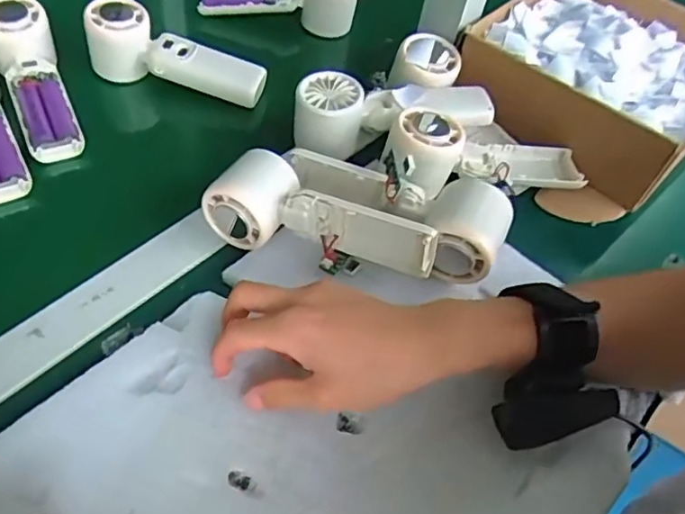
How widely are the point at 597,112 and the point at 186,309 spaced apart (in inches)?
13.91

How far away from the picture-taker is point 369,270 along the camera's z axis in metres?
0.423

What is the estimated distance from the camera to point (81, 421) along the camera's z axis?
12.81 inches

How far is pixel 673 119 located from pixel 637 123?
4.6cm

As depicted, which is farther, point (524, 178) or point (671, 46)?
point (671, 46)

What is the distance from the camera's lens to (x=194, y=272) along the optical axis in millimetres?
414

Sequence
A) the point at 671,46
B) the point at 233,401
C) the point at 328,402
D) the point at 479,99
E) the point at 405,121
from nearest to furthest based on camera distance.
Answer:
the point at 328,402, the point at 233,401, the point at 405,121, the point at 479,99, the point at 671,46

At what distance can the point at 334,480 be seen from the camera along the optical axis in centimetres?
33.7

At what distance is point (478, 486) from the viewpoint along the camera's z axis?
342 mm

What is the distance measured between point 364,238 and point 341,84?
14.1 cm

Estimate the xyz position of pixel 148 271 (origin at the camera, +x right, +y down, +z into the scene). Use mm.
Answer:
(-141, 11, 413)

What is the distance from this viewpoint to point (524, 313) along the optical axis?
0.341 meters

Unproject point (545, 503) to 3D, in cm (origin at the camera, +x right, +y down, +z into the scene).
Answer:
(11.7, 14.3, 34.1)

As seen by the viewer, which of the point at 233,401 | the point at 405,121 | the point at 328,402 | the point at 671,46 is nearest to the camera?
the point at 328,402

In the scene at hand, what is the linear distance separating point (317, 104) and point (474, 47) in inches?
5.95

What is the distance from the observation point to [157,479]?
0.316m

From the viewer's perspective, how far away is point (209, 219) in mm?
425

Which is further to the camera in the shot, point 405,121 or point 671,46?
point 671,46

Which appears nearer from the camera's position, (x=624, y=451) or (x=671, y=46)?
(x=624, y=451)

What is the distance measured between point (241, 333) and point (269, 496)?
9.4cm

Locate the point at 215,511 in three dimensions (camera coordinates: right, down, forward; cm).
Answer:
(-7.1, 14.2, 31.3)

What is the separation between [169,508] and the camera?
308mm
